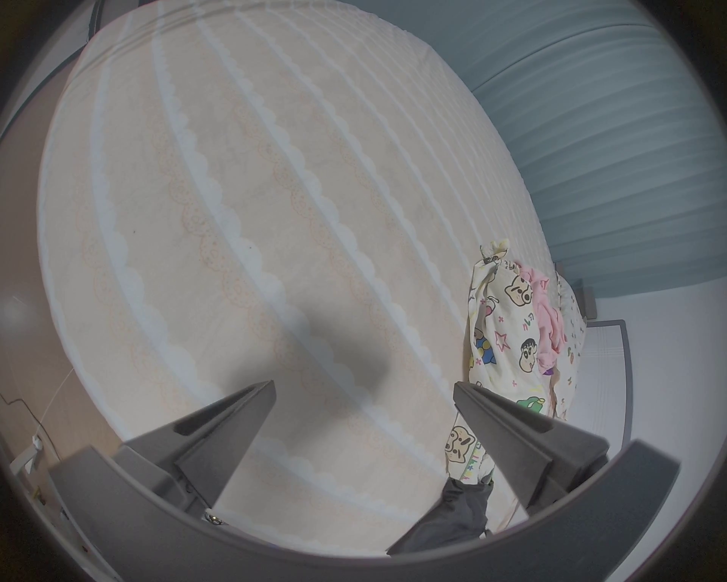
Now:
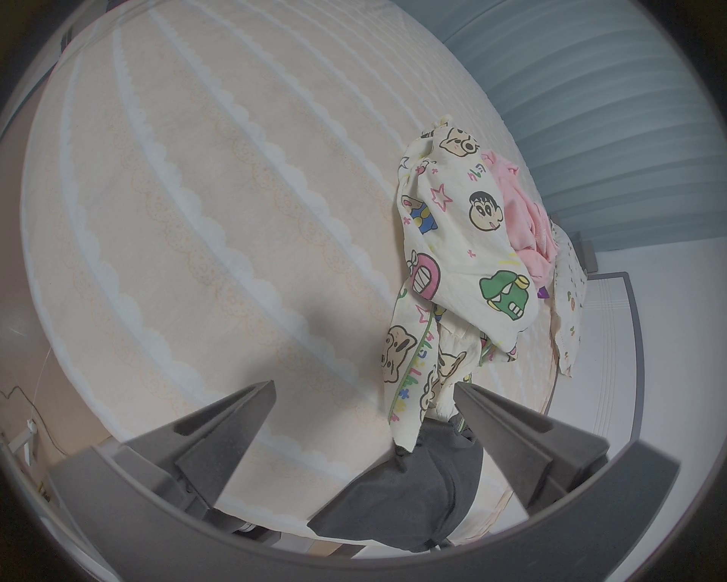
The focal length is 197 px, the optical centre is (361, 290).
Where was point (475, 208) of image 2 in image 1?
[523, 354]
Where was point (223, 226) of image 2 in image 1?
[371, 391]
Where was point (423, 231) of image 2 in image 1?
[484, 362]
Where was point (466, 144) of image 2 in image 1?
[525, 295]
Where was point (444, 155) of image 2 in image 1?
[508, 302]
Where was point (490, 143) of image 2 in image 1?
[518, 221]
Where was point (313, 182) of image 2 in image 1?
[423, 336]
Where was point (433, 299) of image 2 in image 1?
hidden
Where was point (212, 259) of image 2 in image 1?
[365, 417]
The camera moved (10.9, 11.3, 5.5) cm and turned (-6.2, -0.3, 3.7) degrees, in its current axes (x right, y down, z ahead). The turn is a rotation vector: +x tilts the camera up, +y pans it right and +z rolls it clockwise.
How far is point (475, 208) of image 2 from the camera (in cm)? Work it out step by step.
Match in image 1: (523, 354)
Lens distortion: too large to triangulate
Estimated depth ≈ 14.4 cm
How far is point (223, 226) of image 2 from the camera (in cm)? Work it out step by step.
Match in image 1: (371, 391)
Lens distortion: too large to triangulate
Estimated depth ≈ 11.3 cm
